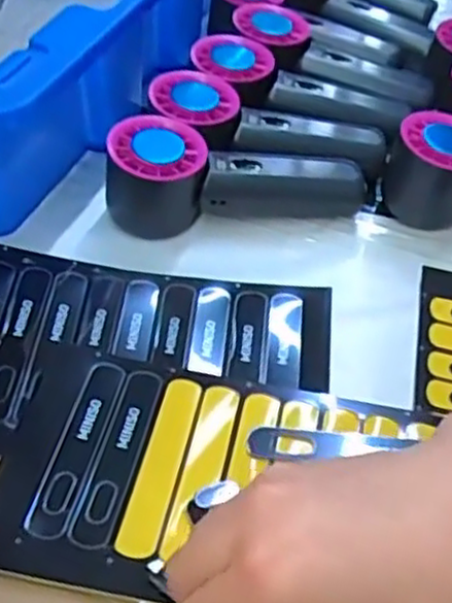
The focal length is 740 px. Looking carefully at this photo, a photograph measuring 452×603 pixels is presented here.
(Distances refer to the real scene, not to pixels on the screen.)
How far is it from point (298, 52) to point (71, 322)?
266 mm

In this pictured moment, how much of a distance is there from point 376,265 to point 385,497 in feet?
0.733

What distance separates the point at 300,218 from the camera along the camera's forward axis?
48.0cm

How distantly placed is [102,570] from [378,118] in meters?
0.345

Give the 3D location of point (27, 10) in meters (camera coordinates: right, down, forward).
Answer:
(-0.171, -0.250, 0.633)

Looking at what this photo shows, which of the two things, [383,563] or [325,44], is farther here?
[325,44]

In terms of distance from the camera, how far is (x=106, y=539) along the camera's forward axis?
0.326m

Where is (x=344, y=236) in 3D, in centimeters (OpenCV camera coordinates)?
(7.5, -4.1, 46.9)

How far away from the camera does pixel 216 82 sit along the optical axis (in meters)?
0.484

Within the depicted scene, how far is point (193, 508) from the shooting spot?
329mm

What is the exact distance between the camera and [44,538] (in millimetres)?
323

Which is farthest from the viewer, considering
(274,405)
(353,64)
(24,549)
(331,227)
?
(353,64)

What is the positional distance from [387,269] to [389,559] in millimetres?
235

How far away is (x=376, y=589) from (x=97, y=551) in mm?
135

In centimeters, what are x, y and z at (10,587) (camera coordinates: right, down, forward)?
(-8.6, 11.4, 30.7)

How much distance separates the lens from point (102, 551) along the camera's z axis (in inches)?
12.56

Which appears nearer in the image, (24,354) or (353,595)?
(353,595)

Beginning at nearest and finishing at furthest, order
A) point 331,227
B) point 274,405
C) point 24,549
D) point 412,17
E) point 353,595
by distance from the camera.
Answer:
point 353,595, point 24,549, point 274,405, point 331,227, point 412,17

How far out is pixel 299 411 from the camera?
0.361 meters

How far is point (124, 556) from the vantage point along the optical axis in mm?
320

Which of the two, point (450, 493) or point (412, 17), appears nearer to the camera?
point (450, 493)

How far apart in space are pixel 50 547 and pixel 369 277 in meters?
0.234

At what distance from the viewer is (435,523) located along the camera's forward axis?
237 mm
